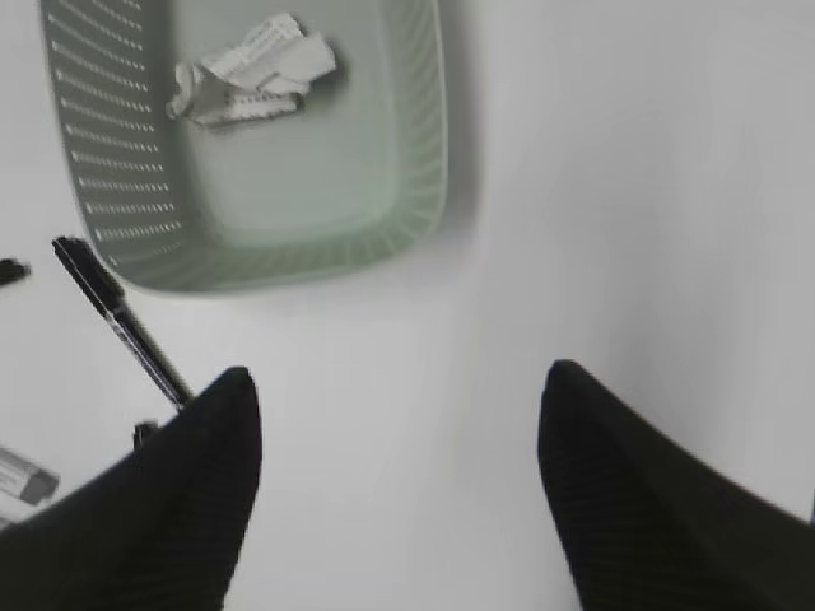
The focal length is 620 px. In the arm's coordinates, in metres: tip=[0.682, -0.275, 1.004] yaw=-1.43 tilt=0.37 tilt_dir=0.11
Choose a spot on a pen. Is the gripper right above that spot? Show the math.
Pen: at (106, 293)
Spot straight below the gripper: (390, 304)
Offset right in the image ≈ -0.149 m
Offset up in the image ≈ 0.008 m
Image right, in the arm's axes = (cos(yaw), sin(yaw)) = (cos(-1.43), sin(-1.43)) = (0.140, -0.990)
Image up, in the arm's axes = (-sin(yaw), cos(yaw)) = (0.990, 0.140)
Move = offset right × image right + offset up × image up = -0.149 × (0.140, -0.990) + 0.008 × (0.990, 0.140) = (-0.013, 0.149) m
Target = tip + move = (0.682, -0.275) + (-0.013, 0.149) = (0.669, -0.126) m
Distance to move = √((-0.013)² + 0.149²) = 0.150 m
Lined up (within 0.02 m)? 0.150 ≥ 0.02, so no
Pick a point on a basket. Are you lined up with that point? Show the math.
Basket: at (321, 191)
Spot straight below the gripper: (390, 304)
Offset right in the image ≈ -0.038 m
Offset up in the image ≈ 0.062 m
Image right, in the arm's axes = (cos(yaw), sin(yaw)) = (cos(-1.43), sin(-1.43)) = (0.140, -0.990)
Image up, in the arm's axes = (-sin(yaw), cos(yaw)) = (0.990, 0.140)
Move = offset right × image right + offset up × image up = -0.038 × (0.140, -0.990) + 0.062 × (0.990, 0.140) = (0.056, 0.046) m
Target = tip + move = (0.682, -0.275) + (0.056, 0.046) = (0.738, -0.229) m
Distance to move = √(0.056² + 0.046²) = 0.072 m
Lined up (within 0.02 m)? 0.072 ≥ 0.02, so no
